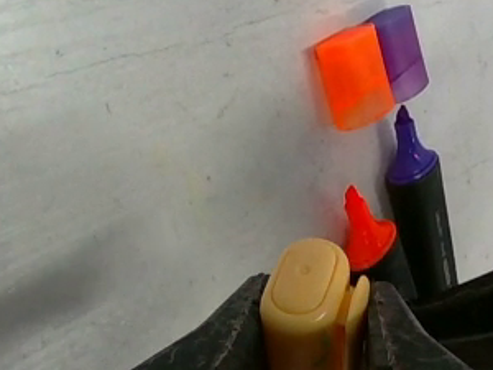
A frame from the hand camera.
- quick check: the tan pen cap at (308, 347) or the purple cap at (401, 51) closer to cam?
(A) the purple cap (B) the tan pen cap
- B
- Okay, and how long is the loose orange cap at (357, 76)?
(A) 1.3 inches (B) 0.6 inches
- A
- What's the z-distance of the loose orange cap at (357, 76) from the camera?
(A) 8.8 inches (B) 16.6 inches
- A
